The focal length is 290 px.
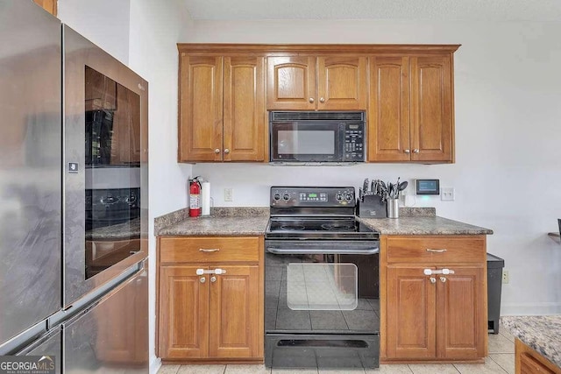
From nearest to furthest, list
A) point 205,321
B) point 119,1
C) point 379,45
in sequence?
point 119,1 < point 205,321 < point 379,45

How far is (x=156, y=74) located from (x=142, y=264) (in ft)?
3.78

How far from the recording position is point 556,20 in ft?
8.07

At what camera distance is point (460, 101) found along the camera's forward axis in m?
2.48

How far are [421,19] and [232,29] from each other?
1617 millimetres

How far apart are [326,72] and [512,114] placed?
1.67m

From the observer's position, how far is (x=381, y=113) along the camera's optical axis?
85.2 inches

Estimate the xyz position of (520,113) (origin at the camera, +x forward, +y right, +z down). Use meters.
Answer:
(2.47, 2.03, -0.62)

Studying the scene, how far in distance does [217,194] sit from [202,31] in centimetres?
140

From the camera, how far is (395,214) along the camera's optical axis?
233 cm

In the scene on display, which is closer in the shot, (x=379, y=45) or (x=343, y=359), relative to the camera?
(x=343, y=359)

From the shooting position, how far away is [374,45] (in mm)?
2127

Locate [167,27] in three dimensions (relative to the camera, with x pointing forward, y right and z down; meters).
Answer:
(1.99, -0.77, -1.09)

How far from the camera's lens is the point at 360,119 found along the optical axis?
7.04ft

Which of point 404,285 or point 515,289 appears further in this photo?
point 515,289

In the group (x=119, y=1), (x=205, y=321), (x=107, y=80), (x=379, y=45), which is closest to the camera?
(x=107, y=80)

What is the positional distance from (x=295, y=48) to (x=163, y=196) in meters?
1.42

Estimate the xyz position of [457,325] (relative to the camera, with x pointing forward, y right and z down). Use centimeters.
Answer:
(180, 110, 86)

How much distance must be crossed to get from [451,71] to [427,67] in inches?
7.1

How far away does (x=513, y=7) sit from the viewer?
7.52ft

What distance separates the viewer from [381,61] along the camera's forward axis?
2.16m

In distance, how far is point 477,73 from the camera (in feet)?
8.14

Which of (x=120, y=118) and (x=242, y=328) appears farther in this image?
(x=242, y=328)
